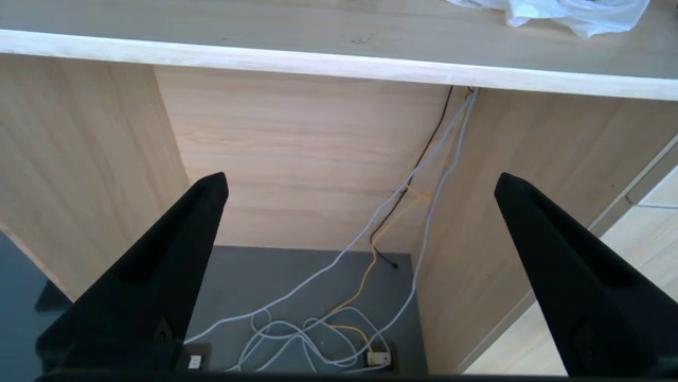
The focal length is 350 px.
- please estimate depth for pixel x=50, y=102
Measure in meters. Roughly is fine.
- The camera is 0.52 meters from pixel x=50, y=102.
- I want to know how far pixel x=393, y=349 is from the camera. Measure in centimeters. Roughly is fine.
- Looks like 109 centimeters.
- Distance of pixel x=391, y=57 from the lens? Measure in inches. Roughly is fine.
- Close to 10 inches.
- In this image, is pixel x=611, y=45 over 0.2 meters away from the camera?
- Yep
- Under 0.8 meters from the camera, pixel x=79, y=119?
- Yep
